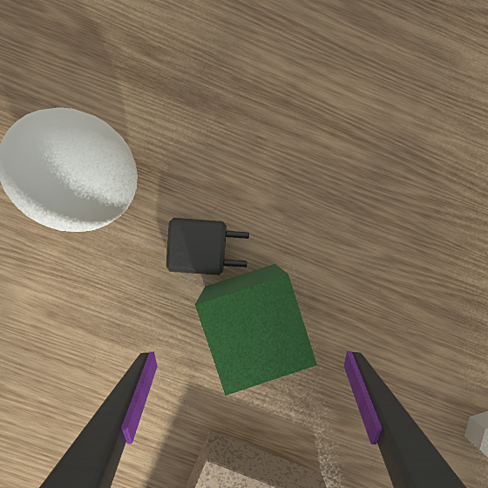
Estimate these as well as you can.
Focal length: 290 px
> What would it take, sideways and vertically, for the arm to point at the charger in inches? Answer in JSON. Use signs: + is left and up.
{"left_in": 1.2, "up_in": 0.9}
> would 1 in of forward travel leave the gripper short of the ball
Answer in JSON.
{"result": true}
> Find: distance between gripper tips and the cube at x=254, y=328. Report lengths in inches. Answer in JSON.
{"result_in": 0.8}
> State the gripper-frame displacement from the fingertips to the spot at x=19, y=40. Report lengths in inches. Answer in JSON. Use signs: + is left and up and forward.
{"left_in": 6.0, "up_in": 5.4, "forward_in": 5.5}
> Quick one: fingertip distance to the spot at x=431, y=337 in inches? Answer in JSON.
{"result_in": 6.0}
